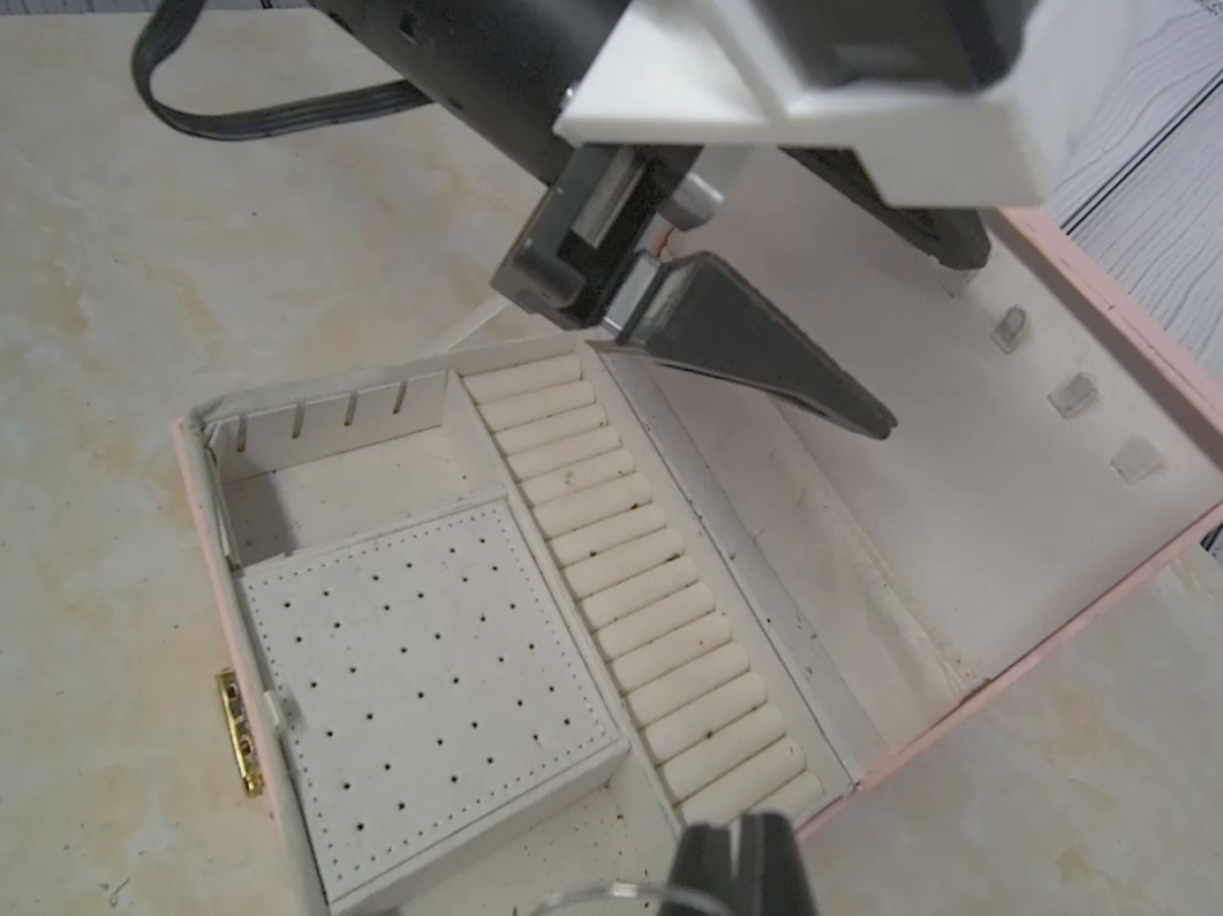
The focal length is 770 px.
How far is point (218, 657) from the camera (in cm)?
30.7
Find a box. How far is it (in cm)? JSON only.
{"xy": [603, 606], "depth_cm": 31.8}
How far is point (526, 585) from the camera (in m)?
0.308
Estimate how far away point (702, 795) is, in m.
0.290
